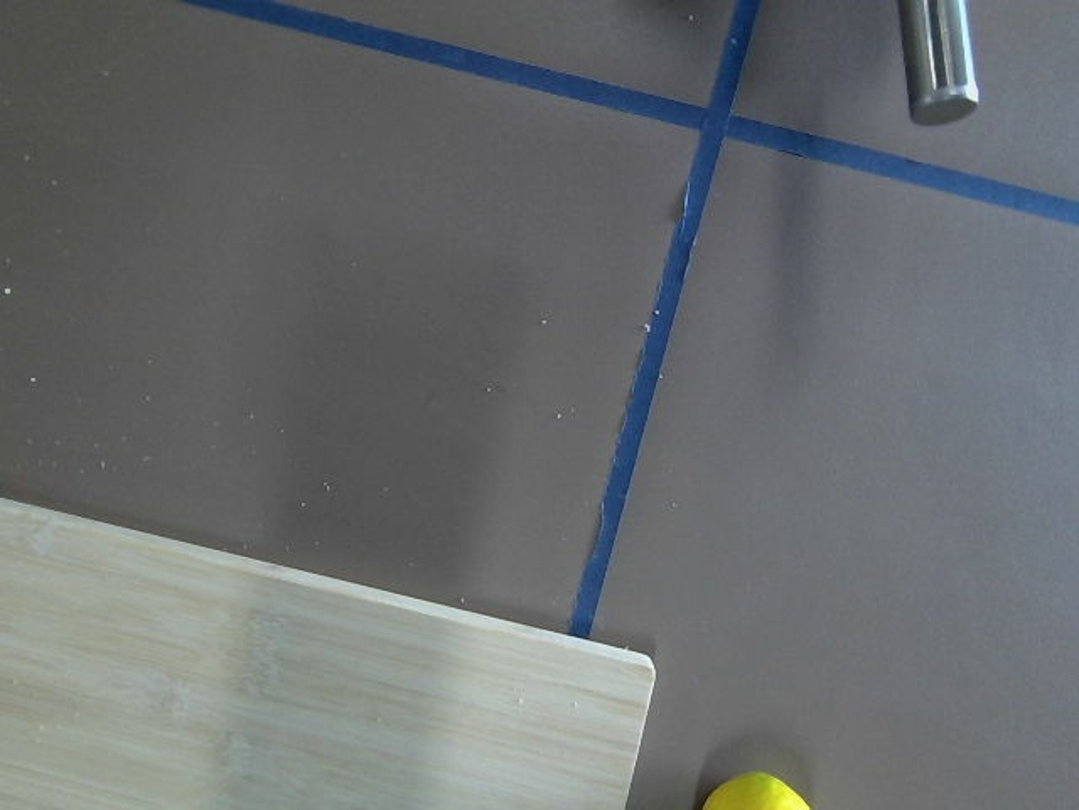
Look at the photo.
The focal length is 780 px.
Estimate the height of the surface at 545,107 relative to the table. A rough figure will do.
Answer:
Its height is 0 mm.
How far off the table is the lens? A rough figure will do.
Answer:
The camera is at 352 mm.
